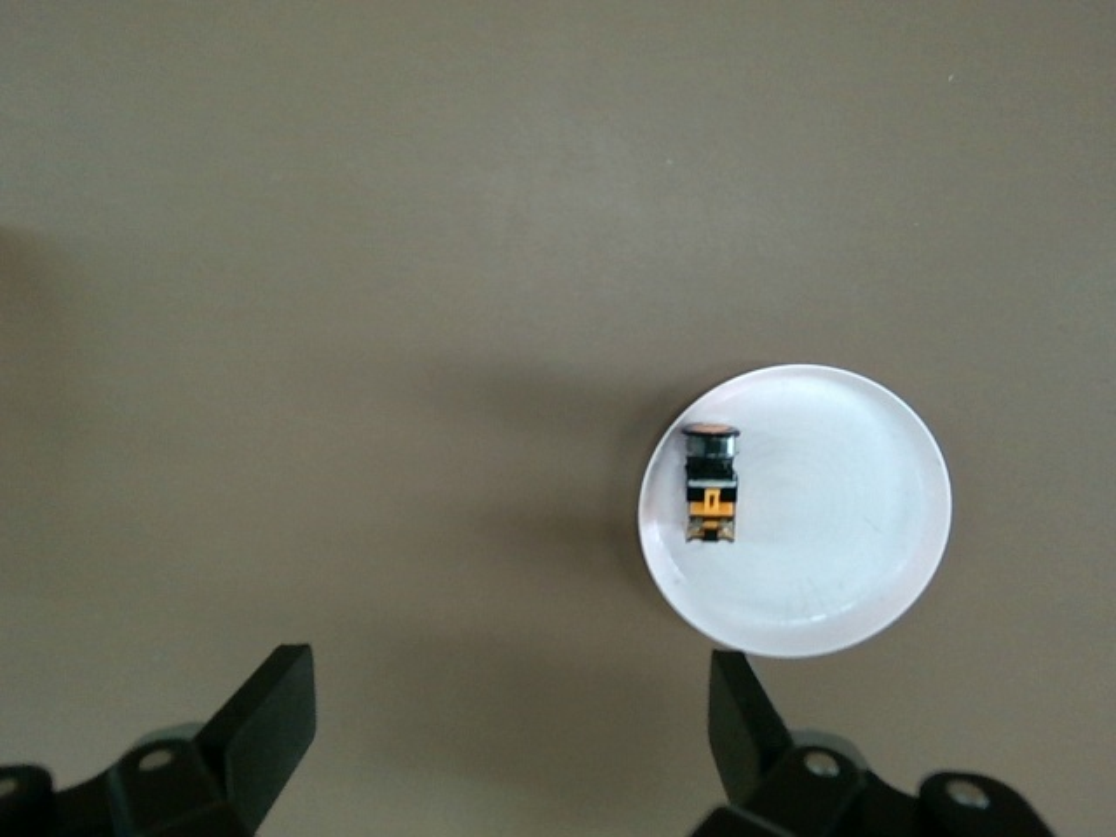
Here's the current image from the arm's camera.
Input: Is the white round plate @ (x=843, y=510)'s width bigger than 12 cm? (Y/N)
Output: Y.
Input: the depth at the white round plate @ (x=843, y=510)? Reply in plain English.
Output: The depth of the white round plate @ (x=843, y=510) is 41.8 cm.
